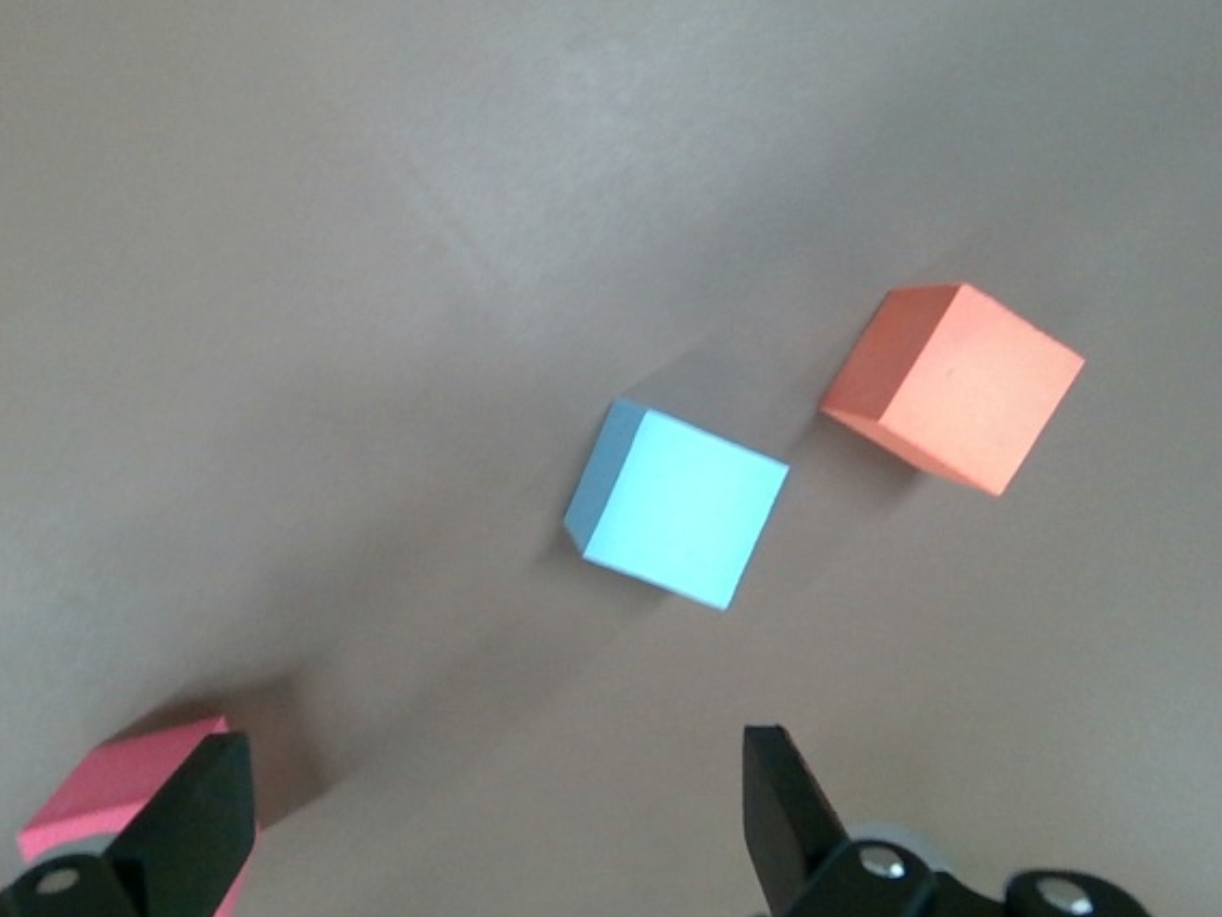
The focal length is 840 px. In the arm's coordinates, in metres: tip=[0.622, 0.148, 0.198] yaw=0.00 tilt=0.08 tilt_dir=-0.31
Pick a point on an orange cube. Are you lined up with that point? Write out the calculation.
Orange cube: pixel (951, 382)
Going straight down, the gripper lands at: (489, 513)
Gap right in the image ≈ 0.176 m
Gap up in the image ≈ 0.057 m
Image right, in the arm's axes = (cos(yaw), sin(yaw)) = (cos(0.00), sin(0.00)) = (1.000, 0.000)
Image up, in the arm's axes = (-sin(yaw), cos(yaw)) = (0.000, 1.000)
Move = gap right * image right + gap up * image up = 0.176 * (1.000, 0.000) + 0.057 * (0.000, 1.000) = (0.176, 0.057) m
New position = tip + move = (0.622, 0.148) + (0.176, 0.057) = (0.798, 0.205) m
Length of the move = sqrt(0.176^2 + 0.057^2) = 0.185 m
Lined up (within 0.02 m)? 0.185 >= 0.02, so no
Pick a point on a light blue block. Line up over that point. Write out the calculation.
Light blue block: pixel (670, 506)
Going straight down, the gripper lands at: (489, 513)
Gap right in the image ≈ 0.067 m
Gap up in the image ≈ 0.013 m
Image right, in the arm's axes = (cos(yaw), sin(yaw)) = (cos(0.00), sin(0.00)) = (1.000, 0.000)
Image up, in the arm's axes = (-sin(yaw), cos(yaw)) = (0.000, 1.000)
Move = gap right * image right + gap up * image up = 0.067 * (1.000, 0.000) + 0.013 * (0.000, 1.000) = (0.067, 0.013) m
New position = tip + move = (0.622, 0.148) + (0.067, 0.013) = (0.689, 0.161) m
Length of the move = sqrt(0.067^2 + 0.013^2) = 0.068 m
Lined up before the move (within 0.02 m)? 0.068 >= 0.02, so no
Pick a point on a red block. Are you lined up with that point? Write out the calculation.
Red block: pixel (121, 776)
Going straight down, the gripper lands at: (489, 513)
Gap right in the image ≈ -0.150 m
Gap up in the image ≈ -0.094 m
Image right, in the arm's axes = (cos(yaw), sin(yaw)) = (cos(0.00), sin(0.00)) = (1.000, 0.000)
Image up, in the arm's axes = (-sin(yaw), cos(yaw)) = (0.000, 1.000)
Move = gap right * image right + gap up * image up = -0.150 * (1.000, 0.000) + (-0.094) * (0.000, 1.000) = (-0.150, -0.094) m
New position = tip + move = (0.622, 0.148) + (-0.150, -0.094) = (0.472, 0.054) m
Length of the move = sqrt((-0.150)^2 + (-0.094)^2) = 0.177 m
Lined up (within 0.02 m)? 0.177 >= 0.02, so no
